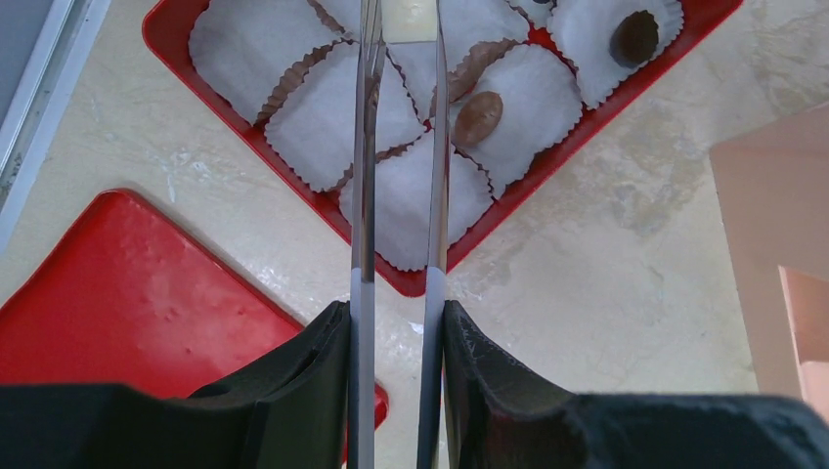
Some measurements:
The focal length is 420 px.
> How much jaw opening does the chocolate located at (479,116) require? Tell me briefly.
It's about 2.4 cm across.
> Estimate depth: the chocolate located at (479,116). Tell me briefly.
I'd estimate 26.3 cm.
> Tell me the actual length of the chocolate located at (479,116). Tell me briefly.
Roughly 4.0 cm at its longest.
